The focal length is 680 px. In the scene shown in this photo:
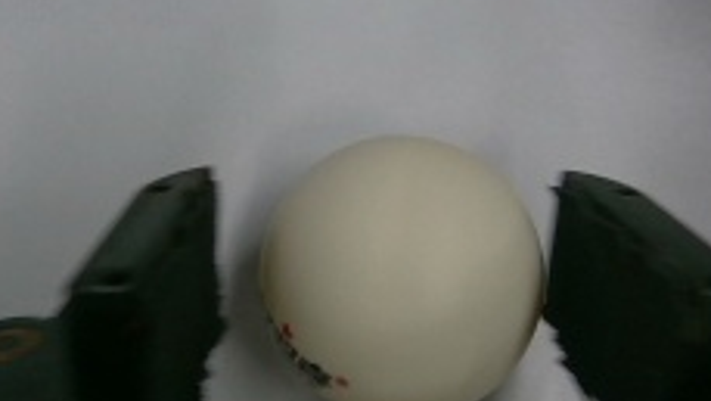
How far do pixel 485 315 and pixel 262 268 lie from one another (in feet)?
0.091

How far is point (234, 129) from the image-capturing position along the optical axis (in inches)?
4.71

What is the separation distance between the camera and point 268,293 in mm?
86

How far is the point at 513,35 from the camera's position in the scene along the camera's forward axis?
128 millimetres

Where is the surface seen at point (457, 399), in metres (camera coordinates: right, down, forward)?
(0.013, 0.025, 0.084)

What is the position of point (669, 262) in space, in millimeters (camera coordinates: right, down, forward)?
(32, 6, 71)

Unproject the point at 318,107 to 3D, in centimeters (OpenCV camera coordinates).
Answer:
(-0.7, -1.7, 12.2)

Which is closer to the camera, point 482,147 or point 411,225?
point 411,225

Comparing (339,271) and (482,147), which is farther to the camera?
(482,147)

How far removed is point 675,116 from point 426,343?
0.076 meters

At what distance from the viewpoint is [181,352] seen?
78mm

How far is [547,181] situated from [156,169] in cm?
7.0

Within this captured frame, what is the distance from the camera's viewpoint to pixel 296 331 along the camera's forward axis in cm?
8.3

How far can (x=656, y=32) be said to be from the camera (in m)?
0.130

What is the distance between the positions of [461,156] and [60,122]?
2.95 inches

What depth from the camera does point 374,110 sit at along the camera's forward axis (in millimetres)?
123

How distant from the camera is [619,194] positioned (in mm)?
88

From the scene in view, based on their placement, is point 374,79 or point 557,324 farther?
point 374,79

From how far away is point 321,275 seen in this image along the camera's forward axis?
0.081 metres
